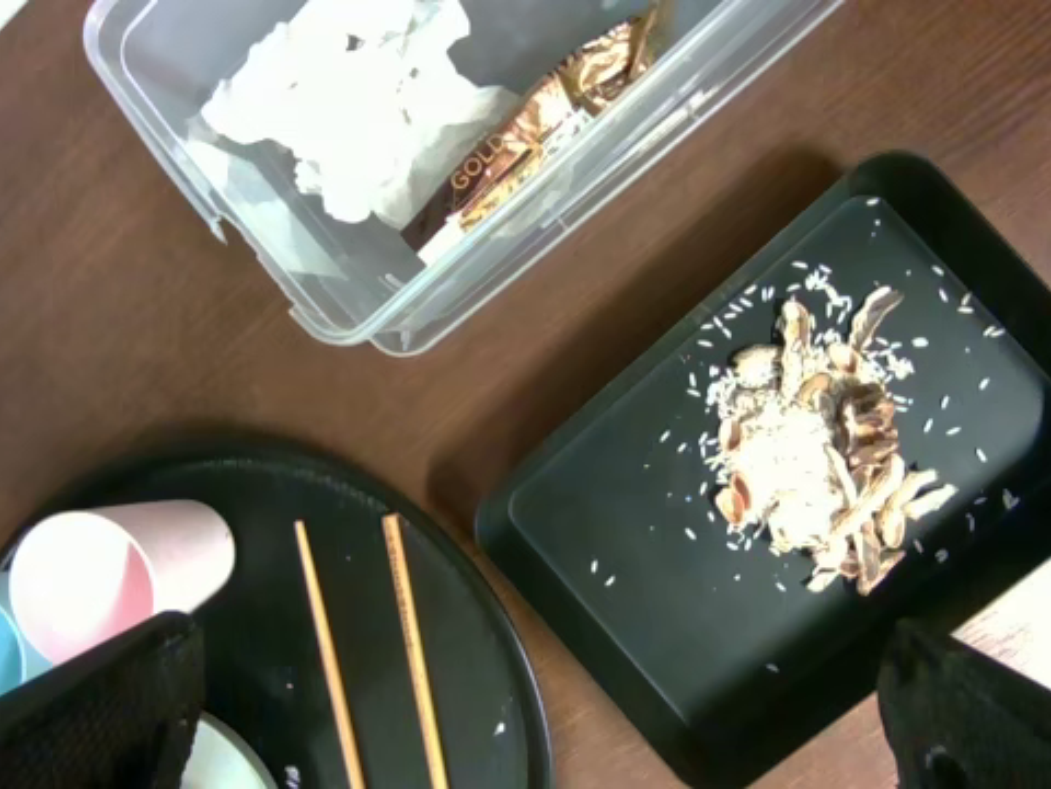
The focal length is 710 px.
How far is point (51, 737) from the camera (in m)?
0.067
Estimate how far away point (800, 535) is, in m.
0.360
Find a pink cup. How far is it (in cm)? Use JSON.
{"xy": [112, 562], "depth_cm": 35.1}
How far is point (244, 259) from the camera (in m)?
0.406
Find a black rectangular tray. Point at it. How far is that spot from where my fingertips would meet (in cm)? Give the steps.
Where the fingertips would meet: at (535, 653), depth ~ 9.5 cm
Black rectangular tray: at (730, 656), depth ~ 36.9 cm
Ahead = object depth - fingertip depth = 36.9 - 9.5 = 27.4 cm
Right of the fingertips ~ 10.1 cm
Down from the fingertips ~ 10.2 cm
Straight-line distance = sqrt(ahead**2 + right**2 + down**2) = sqrt(27.4**2 + 10.1**2 + 10.2**2) = 30.9 cm
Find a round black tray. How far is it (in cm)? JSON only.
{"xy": [268, 483], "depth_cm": 39.9}
